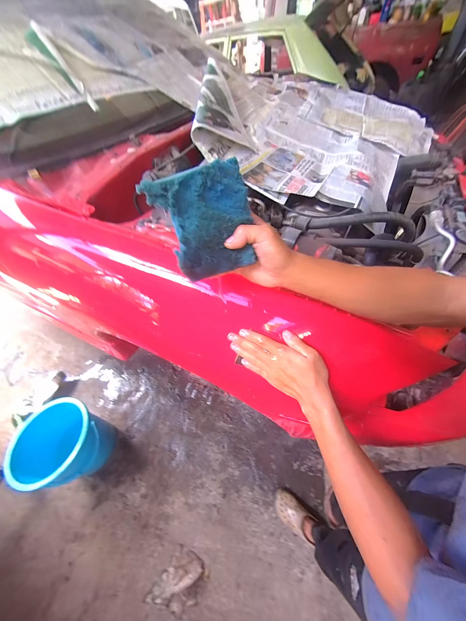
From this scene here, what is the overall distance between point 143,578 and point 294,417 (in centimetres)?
100.9

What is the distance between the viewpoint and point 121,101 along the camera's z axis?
23.30 inches

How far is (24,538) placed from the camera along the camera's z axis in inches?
35.04

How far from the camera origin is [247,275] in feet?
0.963

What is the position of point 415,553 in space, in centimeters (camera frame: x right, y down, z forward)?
(18.7, 24.9, 21.6)

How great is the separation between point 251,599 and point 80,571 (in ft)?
2.219

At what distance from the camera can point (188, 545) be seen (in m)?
0.849

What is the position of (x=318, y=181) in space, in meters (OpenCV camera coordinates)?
(0.251, -0.378, 0.615)

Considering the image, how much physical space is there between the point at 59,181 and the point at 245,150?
494mm

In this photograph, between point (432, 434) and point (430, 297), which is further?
point (432, 434)

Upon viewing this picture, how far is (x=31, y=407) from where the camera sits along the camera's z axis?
1184 mm

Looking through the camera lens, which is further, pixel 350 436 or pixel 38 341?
pixel 38 341

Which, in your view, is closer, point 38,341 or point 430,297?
point 430,297

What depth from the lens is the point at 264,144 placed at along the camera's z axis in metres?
0.686

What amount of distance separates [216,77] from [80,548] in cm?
183.8

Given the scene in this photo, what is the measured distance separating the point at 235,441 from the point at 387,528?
37.54 inches

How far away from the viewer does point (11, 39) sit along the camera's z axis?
515mm

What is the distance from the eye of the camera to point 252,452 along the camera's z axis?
1.029m

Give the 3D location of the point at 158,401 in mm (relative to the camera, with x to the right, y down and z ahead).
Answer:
(-429, 526, 1218)

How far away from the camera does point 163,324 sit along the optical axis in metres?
0.434

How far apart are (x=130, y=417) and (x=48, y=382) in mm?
606

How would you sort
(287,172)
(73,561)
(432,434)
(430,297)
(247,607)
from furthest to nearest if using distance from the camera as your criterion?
(73,561) → (247,607) → (287,172) → (432,434) → (430,297)

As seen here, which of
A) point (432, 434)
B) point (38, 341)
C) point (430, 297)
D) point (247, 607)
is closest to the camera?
point (430, 297)
